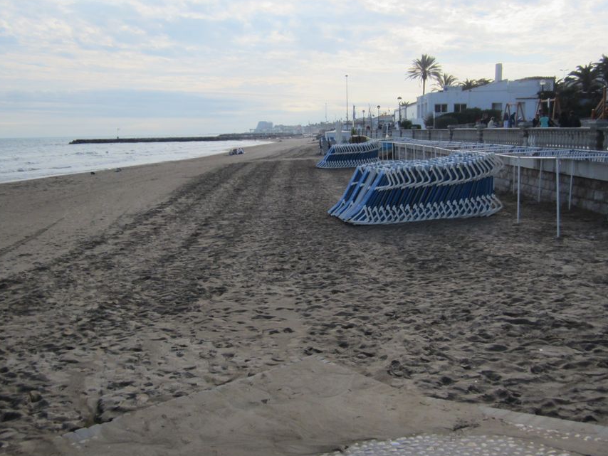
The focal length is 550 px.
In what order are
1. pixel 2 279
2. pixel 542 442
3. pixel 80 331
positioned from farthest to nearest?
1. pixel 2 279
2. pixel 80 331
3. pixel 542 442

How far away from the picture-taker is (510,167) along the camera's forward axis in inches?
659

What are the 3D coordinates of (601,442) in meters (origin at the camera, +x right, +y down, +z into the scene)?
(1.79, 1.29, 3.38)

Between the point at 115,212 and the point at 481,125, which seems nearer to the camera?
the point at 115,212

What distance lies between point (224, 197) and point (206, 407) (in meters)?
14.8

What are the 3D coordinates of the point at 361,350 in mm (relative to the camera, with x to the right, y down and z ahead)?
(523, 1121, 5065)

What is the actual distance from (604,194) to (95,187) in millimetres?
20361

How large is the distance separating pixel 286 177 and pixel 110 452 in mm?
22661

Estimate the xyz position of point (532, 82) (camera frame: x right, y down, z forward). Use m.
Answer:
(22.26, -14.26, 53.63)

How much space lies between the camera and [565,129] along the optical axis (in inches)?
539

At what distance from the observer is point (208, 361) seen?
4.90 metres

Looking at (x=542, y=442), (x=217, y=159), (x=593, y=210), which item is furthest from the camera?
(x=217, y=159)

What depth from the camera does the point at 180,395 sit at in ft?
14.0

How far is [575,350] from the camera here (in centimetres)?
481

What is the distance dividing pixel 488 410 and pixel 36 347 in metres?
4.17

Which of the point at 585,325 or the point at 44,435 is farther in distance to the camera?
the point at 585,325

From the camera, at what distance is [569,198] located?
12610mm

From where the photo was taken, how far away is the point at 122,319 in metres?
6.17

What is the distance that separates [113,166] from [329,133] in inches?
766

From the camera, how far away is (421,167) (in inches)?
465

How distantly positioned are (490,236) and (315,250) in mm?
3291

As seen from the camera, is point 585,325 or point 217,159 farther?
point 217,159

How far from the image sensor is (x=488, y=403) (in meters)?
3.98
